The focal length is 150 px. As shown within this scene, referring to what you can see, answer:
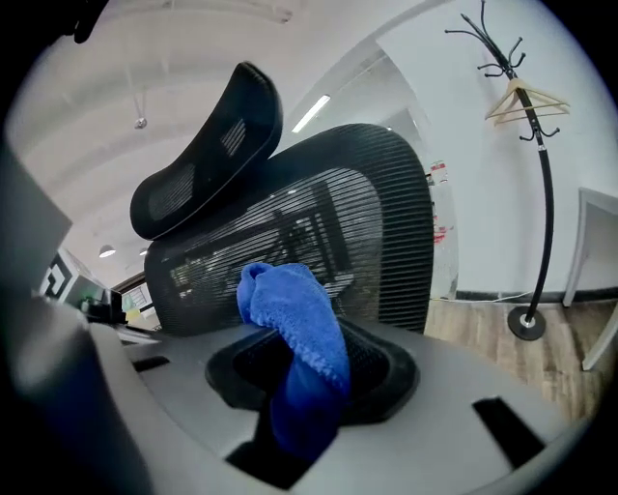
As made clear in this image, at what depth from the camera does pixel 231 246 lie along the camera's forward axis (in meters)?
0.178

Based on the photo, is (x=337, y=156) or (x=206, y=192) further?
(x=206, y=192)

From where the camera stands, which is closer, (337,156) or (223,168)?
(337,156)

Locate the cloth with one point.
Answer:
(294, 318)

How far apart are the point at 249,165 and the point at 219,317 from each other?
206mm

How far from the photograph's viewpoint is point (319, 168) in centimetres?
13.4

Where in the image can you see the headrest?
(209, 150)

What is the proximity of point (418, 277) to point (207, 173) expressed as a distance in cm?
26.7

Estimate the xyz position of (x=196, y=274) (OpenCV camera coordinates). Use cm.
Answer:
(-18.3, 4.5, 19.3)

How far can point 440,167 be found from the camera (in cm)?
143.0

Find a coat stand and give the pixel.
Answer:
[547, 184]

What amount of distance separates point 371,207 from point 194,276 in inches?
10.48

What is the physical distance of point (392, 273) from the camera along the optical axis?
11.2 centimetres

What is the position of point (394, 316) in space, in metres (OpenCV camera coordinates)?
(0.072, 0.062, 0.111)

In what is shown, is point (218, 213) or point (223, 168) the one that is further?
point (218, 213)

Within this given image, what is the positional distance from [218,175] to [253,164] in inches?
2.26

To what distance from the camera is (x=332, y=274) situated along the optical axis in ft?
0.476

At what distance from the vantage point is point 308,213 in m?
0.145

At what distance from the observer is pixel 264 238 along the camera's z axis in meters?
0.164

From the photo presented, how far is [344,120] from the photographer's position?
8.283 ft
